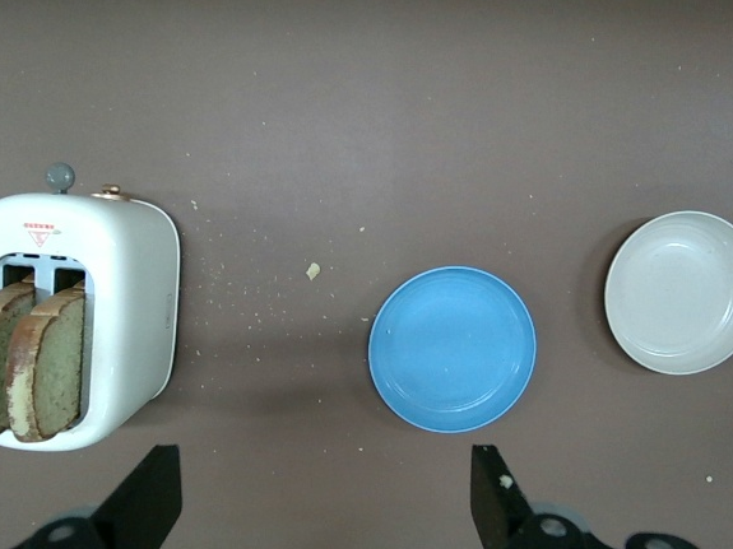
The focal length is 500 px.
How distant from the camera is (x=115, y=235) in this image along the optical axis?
0.415 m

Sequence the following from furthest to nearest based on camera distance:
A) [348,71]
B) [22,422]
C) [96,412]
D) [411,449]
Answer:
[411,449], [348,71], [96,412], [22,422]

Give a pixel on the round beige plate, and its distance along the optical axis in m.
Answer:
[685, 293], 0.608 m

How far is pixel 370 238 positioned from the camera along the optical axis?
583 mm

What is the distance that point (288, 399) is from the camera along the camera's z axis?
593mm

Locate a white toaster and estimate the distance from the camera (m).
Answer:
[130,296], 0.430 m

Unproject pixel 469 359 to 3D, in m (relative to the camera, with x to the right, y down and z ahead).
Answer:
(0.124, 0.103, 0.599)

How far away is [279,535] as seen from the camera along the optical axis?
1.999ft

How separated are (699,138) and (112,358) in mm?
691

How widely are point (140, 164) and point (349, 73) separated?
0.260 metres

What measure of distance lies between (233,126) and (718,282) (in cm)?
61.3

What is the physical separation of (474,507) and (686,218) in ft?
1.912

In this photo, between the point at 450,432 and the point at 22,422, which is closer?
the point at 22,422

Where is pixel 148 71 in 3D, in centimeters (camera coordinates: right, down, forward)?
(-24.5, -22.8, 54.4)

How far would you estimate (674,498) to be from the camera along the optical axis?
64.4cm

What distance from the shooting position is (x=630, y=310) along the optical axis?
1.975ft

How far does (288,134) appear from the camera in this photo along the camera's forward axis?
0.563 m

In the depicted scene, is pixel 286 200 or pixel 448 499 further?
pixel 448 499

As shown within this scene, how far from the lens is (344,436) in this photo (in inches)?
23.75

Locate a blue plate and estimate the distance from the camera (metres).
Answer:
(451, 349), 0.597 metres
